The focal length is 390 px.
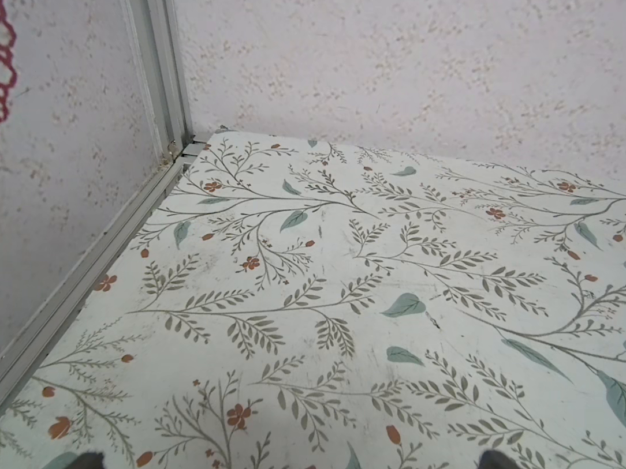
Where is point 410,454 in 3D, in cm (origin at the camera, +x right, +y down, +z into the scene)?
(4.8, 10.4, 19.2)

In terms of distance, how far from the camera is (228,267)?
0.926 ft

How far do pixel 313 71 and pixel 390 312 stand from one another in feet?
0.838

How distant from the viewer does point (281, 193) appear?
35.1 centimetres

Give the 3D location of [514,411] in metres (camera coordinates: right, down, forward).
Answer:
(0.109, 0.090, 0.211)

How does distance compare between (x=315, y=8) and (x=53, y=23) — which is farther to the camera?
(x=315, y=8)

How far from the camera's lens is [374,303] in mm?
262

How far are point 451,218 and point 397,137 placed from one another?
0.432 feet

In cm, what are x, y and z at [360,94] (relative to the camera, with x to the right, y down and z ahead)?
(4.7, -13.4, 40.7)

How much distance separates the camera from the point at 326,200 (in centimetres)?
34.4

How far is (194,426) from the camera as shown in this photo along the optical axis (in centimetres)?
19.9

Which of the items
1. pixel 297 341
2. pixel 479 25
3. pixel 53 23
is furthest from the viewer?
pixel 479 25

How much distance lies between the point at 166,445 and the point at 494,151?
1.278ft

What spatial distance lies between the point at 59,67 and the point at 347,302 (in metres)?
0.296

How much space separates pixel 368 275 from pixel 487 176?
17.6 centimetres

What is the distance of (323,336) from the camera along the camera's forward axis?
9.51 inches

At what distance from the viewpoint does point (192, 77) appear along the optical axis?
428 mm

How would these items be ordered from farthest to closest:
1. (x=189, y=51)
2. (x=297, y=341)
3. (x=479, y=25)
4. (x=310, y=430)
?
(x=189, y=51) > (x=479, y=25) > (x=297, y=341) > (x=310, y=430)

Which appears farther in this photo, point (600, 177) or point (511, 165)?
point (511, 165)

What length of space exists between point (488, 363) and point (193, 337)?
18.0 cm

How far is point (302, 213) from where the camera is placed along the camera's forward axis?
331 millimetres

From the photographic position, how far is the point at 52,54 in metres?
0.313

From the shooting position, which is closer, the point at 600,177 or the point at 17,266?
the point at 17,266
